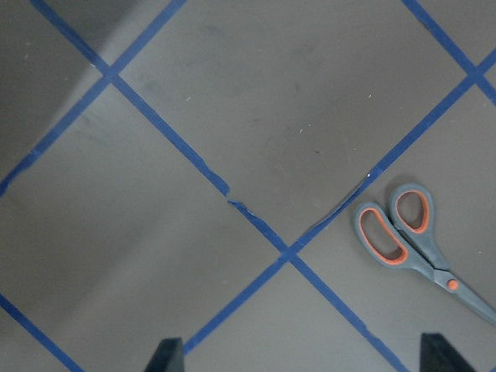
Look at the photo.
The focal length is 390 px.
> Straight-line check: does the handle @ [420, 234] lie within 300 mm of the fingertips?
Yes.
> To bring the scissors into line with the stationary gripper, toward which side of the picture should it be moved?
Left.
